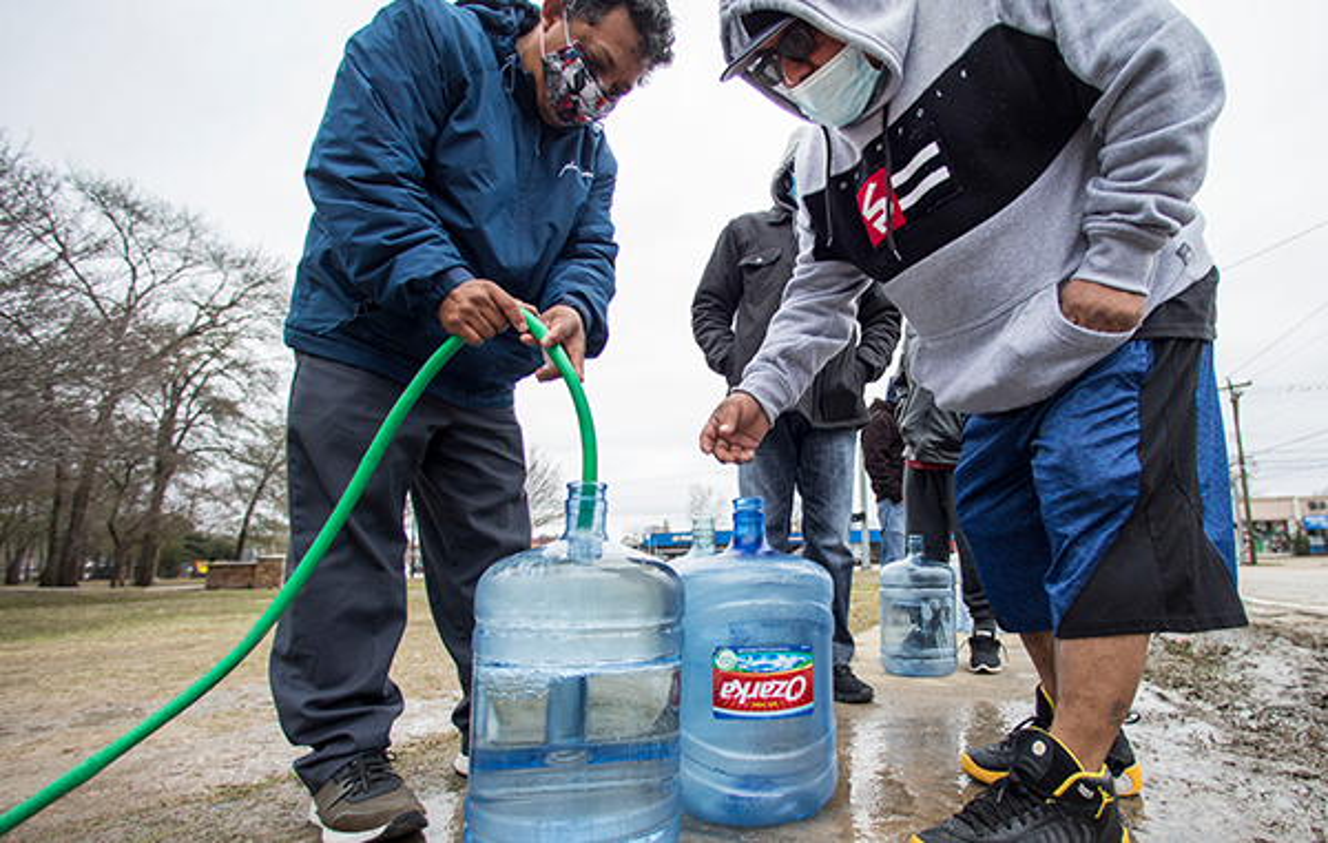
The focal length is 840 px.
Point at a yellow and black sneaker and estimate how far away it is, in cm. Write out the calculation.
Location: (1043, 717)
Edge pixels: (966, 751), (1138, 762)
Apparent size = √((1138 − 966)² + (762 − 751)²) = 172 px
Actual size ≈ 27.9 cm
Depth = focal length × actual size ÷ apparent size = 840 × 27.9 ÷ 172 = 136.3 cm
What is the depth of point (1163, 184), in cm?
104.1
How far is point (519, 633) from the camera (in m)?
1.301
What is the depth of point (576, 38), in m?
1.443
